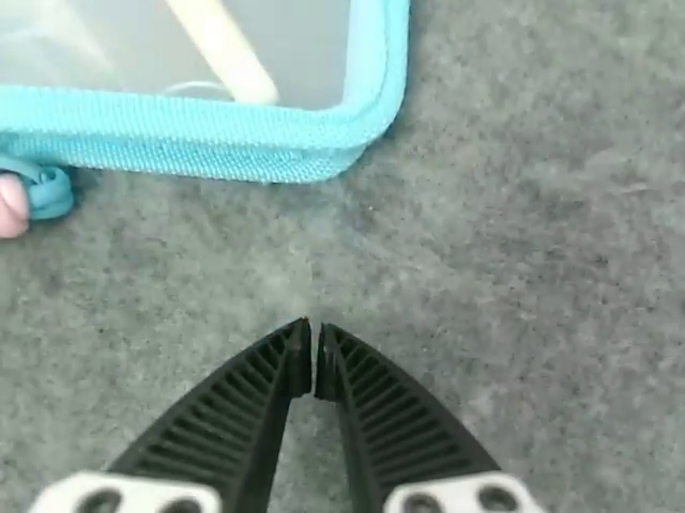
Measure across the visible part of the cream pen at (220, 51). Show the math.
Real size ~ 1.3 cm
Opposite edges: (206, 61), (244, 36)
Size in the image = sqrt((244 - 206)**2 + (61 - 36)**2) = 45 px
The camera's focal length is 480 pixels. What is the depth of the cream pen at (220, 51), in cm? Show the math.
Depth = focal length * real size / size in the image = 480 * 1.3 / 45 = 13.9 cm
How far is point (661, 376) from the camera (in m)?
0.143
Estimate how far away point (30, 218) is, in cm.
12.7
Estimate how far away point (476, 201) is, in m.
0.144
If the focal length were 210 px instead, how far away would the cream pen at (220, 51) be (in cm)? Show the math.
Depth = focal length * real size / size in the image = 210 * 1.3 / 45 = 6.1 cm
